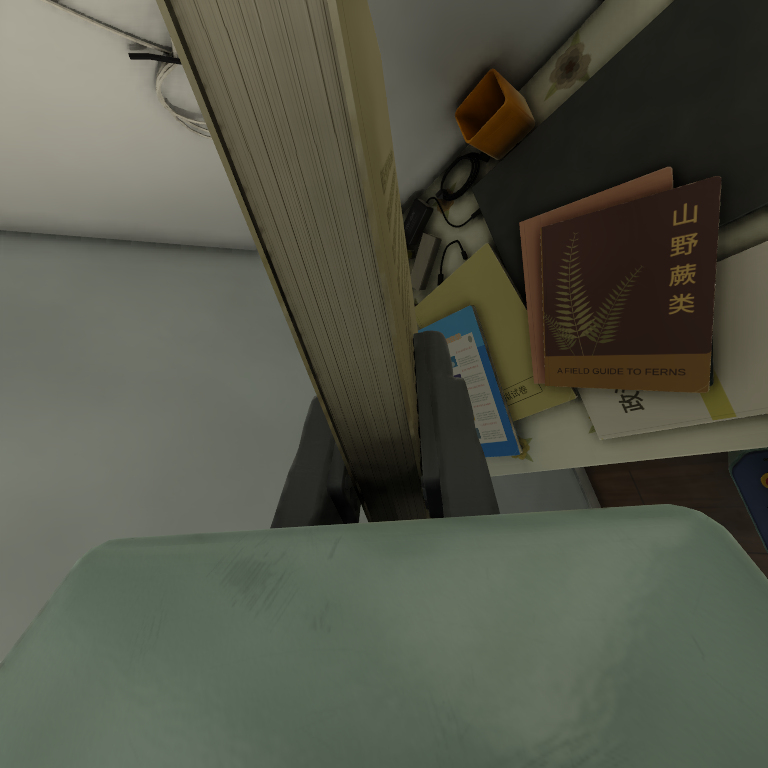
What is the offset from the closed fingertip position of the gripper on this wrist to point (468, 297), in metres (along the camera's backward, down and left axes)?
(-0.464, -0.138, -0.153)

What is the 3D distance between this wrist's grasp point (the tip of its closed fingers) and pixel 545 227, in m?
0.447

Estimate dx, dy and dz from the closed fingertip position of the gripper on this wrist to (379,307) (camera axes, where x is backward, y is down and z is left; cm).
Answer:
(8.5, 1.2, 0.5)

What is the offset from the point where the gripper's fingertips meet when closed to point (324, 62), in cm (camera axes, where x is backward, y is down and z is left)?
(10.1, -0.9, 1.0)

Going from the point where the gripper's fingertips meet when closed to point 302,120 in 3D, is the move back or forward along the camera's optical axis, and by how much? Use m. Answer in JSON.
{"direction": "back", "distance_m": 0.099}

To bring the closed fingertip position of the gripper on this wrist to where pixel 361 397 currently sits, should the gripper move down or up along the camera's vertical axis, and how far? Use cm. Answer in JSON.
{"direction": "down", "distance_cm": 2.5}

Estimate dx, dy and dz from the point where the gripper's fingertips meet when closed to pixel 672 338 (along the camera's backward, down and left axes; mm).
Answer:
(-255, -32, -345)

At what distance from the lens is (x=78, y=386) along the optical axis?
0.416 m

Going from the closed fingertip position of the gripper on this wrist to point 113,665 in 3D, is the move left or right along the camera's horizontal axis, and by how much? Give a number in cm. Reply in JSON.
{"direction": "left", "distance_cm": 3.3}

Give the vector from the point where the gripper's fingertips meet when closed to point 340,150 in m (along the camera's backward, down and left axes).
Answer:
(0.097, -0.003, 0.009)

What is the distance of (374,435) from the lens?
6.4 centimetres

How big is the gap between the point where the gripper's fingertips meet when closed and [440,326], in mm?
527

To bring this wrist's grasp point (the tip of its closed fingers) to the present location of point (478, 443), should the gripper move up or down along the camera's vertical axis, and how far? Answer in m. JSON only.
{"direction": "down", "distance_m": 0.036}

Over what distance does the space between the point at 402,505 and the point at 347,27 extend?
8.2 centimetres

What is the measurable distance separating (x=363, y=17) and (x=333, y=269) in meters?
0.057

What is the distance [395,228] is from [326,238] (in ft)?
0.167

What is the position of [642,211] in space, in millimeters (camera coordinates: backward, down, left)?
(-384, -206, -309)

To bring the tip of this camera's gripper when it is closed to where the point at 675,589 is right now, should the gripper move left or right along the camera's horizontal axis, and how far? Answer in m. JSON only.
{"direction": "right", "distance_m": 0.024}

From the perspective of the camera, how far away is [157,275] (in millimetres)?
516

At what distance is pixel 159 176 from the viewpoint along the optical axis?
0.424m
